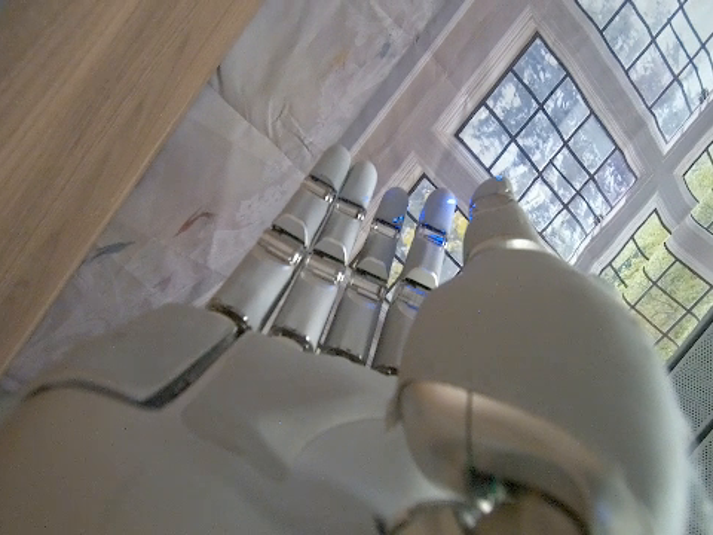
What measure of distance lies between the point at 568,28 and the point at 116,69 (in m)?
0.546

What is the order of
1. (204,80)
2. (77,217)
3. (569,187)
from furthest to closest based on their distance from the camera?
1. (569,187)
2. (204,80)
3. (77,217)

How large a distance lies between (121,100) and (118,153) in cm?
7.0

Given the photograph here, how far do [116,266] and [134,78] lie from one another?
9.56 inches

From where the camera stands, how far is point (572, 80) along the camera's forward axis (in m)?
0.472

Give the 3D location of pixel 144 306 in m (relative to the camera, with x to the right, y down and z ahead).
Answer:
(-0.297, 0.052, 0.467)

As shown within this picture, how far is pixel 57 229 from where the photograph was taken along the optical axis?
366mm

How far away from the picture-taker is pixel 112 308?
46.5 centimetres

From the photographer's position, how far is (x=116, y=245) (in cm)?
45.6

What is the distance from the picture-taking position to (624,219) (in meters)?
0.529

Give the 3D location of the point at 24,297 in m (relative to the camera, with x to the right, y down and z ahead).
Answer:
(-0.389, 0.034, 0.392)

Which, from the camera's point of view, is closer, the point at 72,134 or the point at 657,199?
the point at 72,134

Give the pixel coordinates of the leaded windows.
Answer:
[577, 121]

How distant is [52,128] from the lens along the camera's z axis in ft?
0.927

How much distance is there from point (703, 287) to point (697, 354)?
80.3 centimetres

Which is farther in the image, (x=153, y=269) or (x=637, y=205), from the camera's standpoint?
(x=637, y=205)

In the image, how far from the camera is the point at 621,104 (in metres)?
0.487

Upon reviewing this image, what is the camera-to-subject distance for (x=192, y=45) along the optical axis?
369 millimetres
